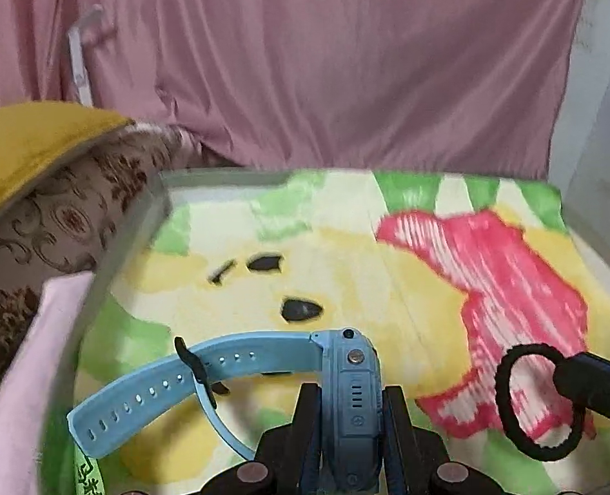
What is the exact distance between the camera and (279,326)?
0.202 metres

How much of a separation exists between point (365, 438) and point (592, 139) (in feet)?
5.103

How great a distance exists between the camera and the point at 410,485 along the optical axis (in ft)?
0.219

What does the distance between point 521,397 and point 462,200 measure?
176 millimetres

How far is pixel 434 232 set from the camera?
28.4cm

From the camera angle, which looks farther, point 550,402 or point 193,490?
point 550,402

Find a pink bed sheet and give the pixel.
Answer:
(2, 459)

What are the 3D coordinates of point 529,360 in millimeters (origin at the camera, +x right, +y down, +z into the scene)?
(124, 61, 188)

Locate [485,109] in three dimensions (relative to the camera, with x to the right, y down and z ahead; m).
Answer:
(0.559, -0.460, 1.124)

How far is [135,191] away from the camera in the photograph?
28.61 inches

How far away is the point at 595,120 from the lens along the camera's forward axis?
1.131 meters

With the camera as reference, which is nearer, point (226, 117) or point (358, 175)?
point (358, 175)

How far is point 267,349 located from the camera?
155mm

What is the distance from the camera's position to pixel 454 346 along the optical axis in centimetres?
19.7

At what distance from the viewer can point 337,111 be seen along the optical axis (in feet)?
3.842

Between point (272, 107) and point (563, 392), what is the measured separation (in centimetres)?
116.7

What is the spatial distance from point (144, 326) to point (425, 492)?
16.6cm

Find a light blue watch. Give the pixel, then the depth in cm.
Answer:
(349, 401), 10.1 cm

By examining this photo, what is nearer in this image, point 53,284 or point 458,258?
point 53,284
